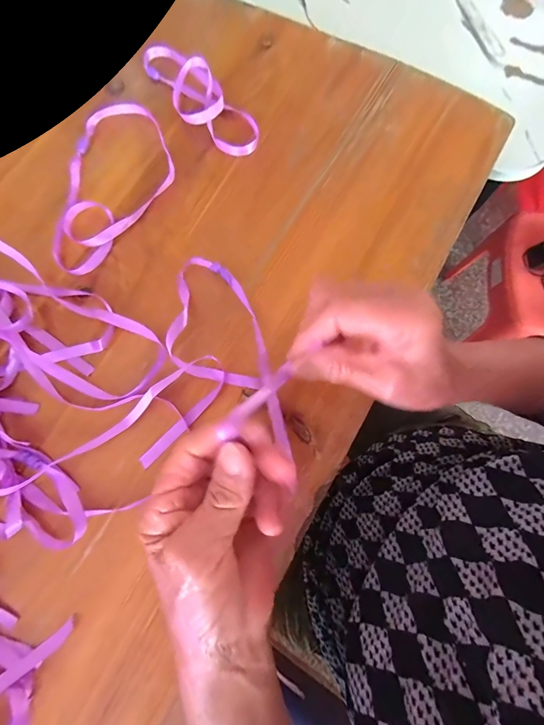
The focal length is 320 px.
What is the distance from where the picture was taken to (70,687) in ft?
0.789

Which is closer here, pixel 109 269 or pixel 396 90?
pixel 109 269

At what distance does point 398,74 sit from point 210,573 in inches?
18.93

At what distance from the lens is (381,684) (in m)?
0.196

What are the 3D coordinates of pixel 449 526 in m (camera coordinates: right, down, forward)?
(0.121, 0.111, 0.220)

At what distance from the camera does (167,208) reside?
1.032 feet

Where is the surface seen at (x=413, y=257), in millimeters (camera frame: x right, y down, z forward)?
(133, -98, 304)

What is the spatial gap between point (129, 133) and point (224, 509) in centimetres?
39.1

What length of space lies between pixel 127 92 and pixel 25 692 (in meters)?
0.544

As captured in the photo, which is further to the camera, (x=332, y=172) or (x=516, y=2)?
(x=516, y=2)

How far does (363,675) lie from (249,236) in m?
0.351

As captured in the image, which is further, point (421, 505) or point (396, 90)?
point (396, 90)

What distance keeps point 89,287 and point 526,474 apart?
1.247ft

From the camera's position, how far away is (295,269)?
12.24 inches

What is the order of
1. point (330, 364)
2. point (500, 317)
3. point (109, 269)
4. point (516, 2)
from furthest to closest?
point (500, 317)
point (516, 2)
point (109, 269)
point (330, 364)

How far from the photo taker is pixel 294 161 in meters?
0.327

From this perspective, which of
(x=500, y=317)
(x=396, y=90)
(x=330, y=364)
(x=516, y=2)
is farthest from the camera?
(x=500, y=317)

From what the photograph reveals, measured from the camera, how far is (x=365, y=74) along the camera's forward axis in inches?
13.76

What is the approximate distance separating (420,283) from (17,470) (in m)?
0.376

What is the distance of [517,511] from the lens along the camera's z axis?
20.1cm

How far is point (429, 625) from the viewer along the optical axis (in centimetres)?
19.6

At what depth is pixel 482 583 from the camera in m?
0.185

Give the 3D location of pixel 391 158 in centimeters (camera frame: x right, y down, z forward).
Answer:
(12.0, -20.5, 32.5)
